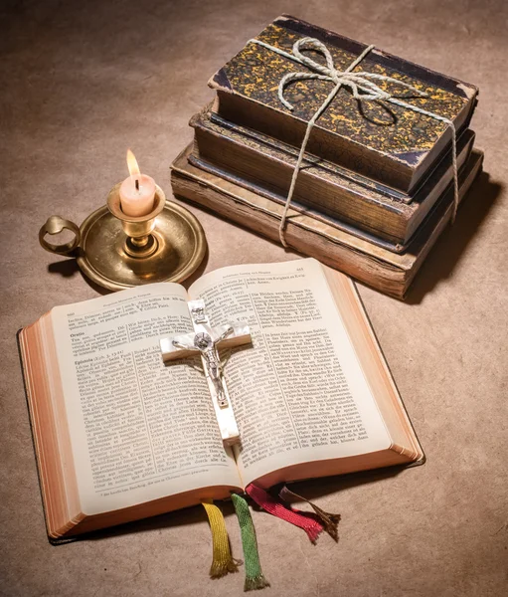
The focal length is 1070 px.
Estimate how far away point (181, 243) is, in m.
0.76
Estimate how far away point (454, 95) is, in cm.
71.7
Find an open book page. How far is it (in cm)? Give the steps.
Location: (135, 401)
Edges: (107, 296), (161, 497)
Apparent size = √((161 − 107)² + (497 − 296)²) = 208 px
True size ≈ 12.9 cm
Depth = focal length × true size ÷ apparent size = 1070 × 12.9 ÷ 208 = 66.4 cm
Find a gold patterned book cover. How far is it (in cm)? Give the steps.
Location: (346, 116)
Edges: (223, 67), (459, 130)
Apparent size = √((459 − 223)² + (130 − 67)²) = 244 px
True size ≈ 16.4 cm
Depth = focal length × true size ÷ apparent size = 1070 × 16.4 ÷ 244 = 71.9 cm
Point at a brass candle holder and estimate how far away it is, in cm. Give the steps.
Location: (132, 243)
Edges: (41, 243), (206, 245)
Apparent size = √((206 − 41)² + (245 − 243)²) = 165 px
True size ≈ 11.6 cm
Depth = focal length × true size ÷ apparent size = 1070 × 11.6 ÷ 165 = 75.2 cm
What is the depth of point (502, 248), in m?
0.77
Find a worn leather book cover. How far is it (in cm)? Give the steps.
Location: (320, 232)
Edges: (174, 193), (430, 247)
Apparent size = √((430 − 174)² + (247 − 193)²) = 262 px
True size ≈ 18.4 cm
Depth = focal length × true size ÷ apparent size = 1070 × 18.4 ÷ 262 = 75.1 cm
